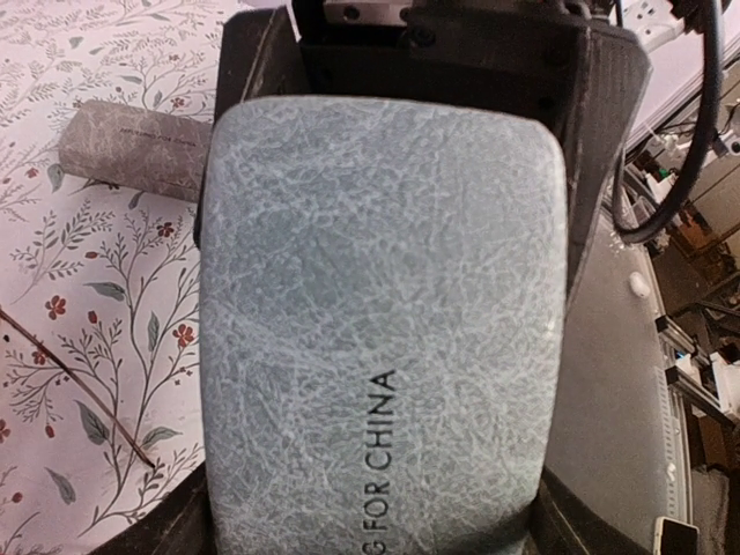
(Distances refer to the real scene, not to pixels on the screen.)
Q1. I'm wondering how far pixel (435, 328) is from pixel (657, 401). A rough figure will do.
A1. 26 inches

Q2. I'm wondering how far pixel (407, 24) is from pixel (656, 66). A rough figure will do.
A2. 27 inches

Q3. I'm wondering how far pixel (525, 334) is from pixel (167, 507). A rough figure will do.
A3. 3 inches

